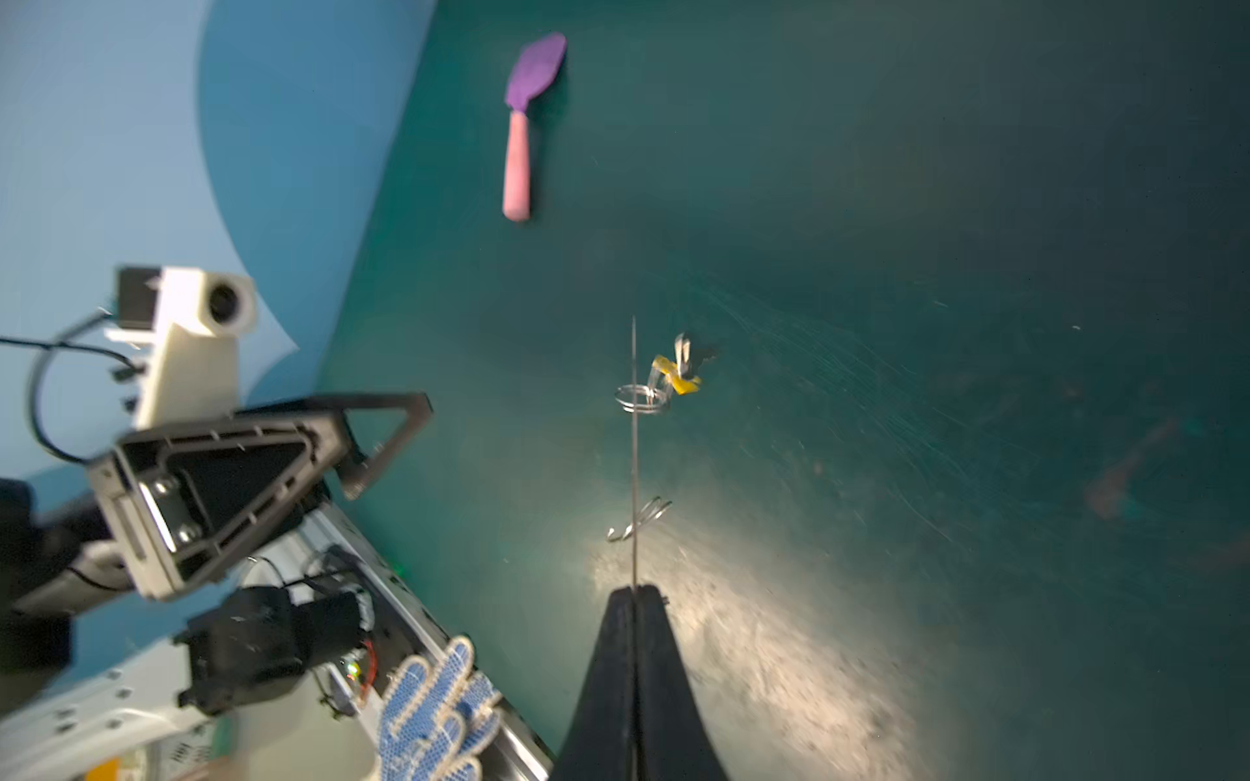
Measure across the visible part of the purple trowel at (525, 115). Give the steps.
Real span ≈ 20.2 cm
Opposite edges: (504, 214), (543, 38)
Apparent span = √((543 - 504)² + (214 - 38)²) = 180 px
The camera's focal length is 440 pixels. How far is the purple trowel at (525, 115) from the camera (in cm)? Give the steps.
Distance from the camera = focal length · real span / apparent span = 440 · 20.2 / 180 = 49.4 cm
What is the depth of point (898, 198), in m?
0.287
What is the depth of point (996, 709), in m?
0.228
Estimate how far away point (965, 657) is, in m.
0.237
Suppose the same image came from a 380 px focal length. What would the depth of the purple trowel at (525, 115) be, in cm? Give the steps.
Distance from the camera = focal length · real span / apparent span = 380 · 20.2 / 180 = 42.6 cm
